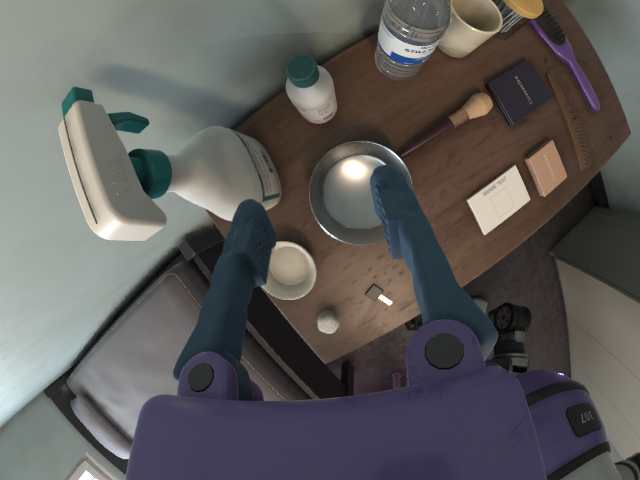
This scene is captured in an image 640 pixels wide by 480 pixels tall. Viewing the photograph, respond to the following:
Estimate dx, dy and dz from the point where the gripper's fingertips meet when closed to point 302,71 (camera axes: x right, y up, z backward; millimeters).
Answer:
(-15, 123, -54)

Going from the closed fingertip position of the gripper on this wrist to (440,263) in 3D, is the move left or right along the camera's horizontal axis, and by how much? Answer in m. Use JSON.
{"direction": "right", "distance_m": 0.036}

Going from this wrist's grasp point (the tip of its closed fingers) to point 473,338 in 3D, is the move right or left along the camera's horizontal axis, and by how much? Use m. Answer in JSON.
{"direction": "right", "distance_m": 0.036}

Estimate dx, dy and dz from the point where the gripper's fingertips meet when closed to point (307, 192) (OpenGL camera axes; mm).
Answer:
(-17, 47, -213)

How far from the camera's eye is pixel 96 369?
94.1 centimetres

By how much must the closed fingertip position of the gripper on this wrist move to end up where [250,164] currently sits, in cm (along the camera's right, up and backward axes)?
(-7.0, 5.9, -11.8)

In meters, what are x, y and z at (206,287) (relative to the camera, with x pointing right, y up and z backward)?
(-0.371, -0.155, -0.801)

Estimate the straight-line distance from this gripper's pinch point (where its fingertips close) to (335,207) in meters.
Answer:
0.210

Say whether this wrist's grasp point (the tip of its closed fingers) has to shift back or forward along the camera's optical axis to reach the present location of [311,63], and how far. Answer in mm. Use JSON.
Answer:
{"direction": "forward", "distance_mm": 51}

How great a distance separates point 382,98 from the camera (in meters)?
0.307

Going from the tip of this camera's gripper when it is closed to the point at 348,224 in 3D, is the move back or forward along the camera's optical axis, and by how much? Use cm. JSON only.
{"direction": "forward", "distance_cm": 20.7}

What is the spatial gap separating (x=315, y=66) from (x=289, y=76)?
0.023 metres

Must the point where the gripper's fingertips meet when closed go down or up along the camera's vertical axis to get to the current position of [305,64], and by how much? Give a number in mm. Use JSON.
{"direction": "up", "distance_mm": 130}

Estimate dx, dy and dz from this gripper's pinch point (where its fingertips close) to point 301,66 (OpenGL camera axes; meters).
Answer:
(-0.015, 0.128, -0.053)

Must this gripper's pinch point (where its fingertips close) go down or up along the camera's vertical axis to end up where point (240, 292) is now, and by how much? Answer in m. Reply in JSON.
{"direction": "down", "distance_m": 0.038}

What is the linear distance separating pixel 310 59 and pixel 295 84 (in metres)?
0.027

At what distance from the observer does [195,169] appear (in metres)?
0.176

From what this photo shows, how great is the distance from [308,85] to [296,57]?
0.028m

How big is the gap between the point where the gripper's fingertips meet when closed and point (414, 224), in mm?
57

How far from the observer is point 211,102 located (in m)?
0.257
